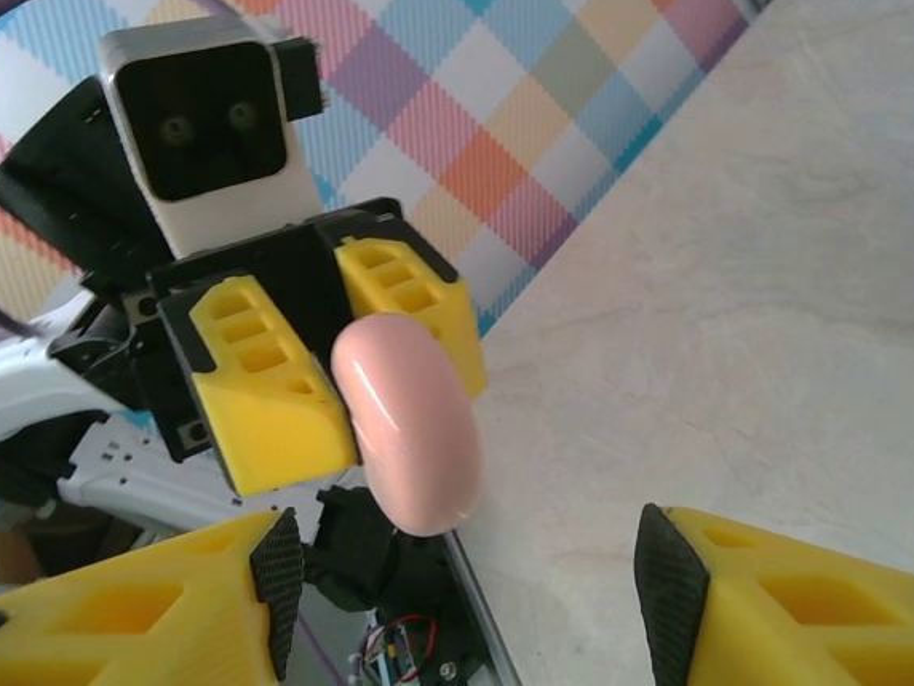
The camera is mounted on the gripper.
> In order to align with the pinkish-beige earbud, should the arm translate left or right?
left
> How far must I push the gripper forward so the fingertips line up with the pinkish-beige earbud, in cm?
4 cm
